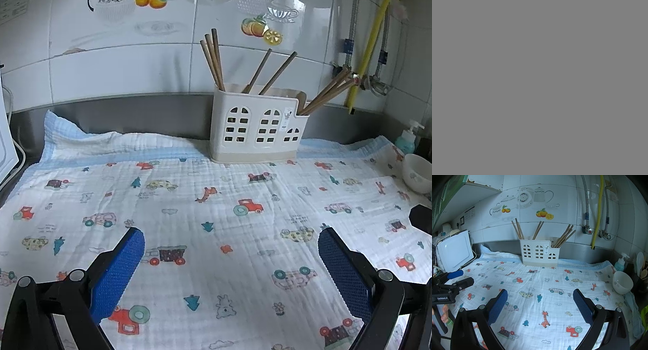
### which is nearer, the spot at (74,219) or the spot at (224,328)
The spot at (224,328)

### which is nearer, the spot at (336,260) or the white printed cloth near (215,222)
The spot at (336,260)

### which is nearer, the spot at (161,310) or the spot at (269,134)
The spot at (161,310)

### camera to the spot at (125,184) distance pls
~0.340 metres

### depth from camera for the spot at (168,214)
~0.296 metres

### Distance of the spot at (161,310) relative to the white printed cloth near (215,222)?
~0.141 metres

